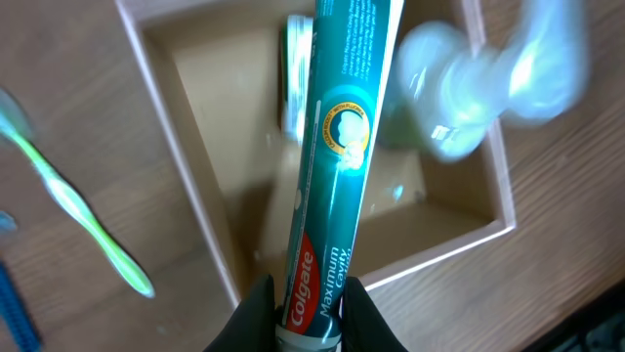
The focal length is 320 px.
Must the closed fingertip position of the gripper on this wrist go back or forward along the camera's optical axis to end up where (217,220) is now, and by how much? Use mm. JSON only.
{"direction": "forward", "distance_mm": 119}

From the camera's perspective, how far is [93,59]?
0.23m

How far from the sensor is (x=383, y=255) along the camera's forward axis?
0.23 m

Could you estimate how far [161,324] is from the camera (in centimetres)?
27.4

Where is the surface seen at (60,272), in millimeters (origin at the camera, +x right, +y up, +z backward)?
(-203, -76, -251)

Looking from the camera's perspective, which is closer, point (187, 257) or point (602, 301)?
point (187, 257)

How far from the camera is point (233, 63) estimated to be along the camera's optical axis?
0.26 meters

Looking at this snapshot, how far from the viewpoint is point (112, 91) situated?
240 millimetres

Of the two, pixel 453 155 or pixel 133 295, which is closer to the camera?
pixel 453 155

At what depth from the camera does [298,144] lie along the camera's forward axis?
0.901 ft

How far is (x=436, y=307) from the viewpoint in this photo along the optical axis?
0.33 m

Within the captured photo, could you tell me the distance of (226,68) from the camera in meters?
0.25

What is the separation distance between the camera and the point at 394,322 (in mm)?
323

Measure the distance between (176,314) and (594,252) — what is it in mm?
458

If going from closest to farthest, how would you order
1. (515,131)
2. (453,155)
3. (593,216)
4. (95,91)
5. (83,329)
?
(453,155)
(95,91)
(83,329)
(515,131)
(593,216)

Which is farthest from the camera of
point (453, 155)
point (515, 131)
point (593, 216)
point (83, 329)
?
point (593, 216)

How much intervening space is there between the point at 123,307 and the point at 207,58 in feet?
0.72

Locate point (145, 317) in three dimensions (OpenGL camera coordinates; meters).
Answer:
(-0.145, -0.120, -0.270)

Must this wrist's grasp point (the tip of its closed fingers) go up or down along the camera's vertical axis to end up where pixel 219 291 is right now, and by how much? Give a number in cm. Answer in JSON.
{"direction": "down", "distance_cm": 6.8}

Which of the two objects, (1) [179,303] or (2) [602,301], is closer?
(1) [179,303]

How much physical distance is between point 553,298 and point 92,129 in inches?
19.56

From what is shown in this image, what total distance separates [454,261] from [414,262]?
151mm

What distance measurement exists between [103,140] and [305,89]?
161mm

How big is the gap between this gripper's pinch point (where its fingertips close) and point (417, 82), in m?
0.14

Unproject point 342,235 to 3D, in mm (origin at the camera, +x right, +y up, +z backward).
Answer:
(7, -14, -76)

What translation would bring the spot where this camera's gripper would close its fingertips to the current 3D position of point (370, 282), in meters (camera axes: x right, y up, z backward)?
(0.036, -0.032, -0.104)

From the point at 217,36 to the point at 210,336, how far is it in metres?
0.25
